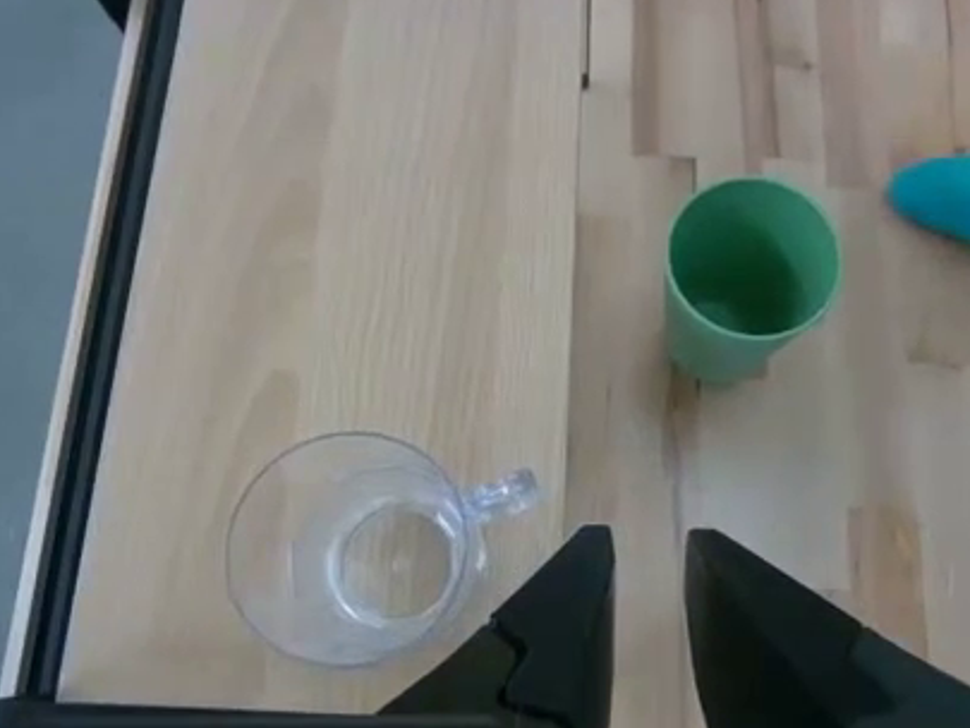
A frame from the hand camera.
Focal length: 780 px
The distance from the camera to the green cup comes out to 415 mm.
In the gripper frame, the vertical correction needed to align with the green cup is 8 mm up.
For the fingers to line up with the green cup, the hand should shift 81 mm right.
